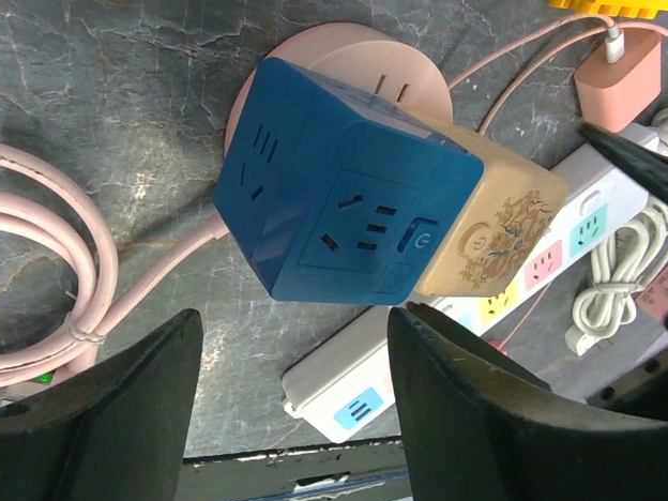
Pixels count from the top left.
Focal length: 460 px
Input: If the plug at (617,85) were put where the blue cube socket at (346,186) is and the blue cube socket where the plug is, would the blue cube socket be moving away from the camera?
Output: yes
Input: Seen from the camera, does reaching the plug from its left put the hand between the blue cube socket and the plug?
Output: yes
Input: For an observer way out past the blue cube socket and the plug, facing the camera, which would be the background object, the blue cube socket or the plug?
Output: the blue cube socket
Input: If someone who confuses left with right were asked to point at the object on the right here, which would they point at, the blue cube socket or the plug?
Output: the blue cube socket
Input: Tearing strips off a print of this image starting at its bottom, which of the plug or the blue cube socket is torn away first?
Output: the blue cube socket
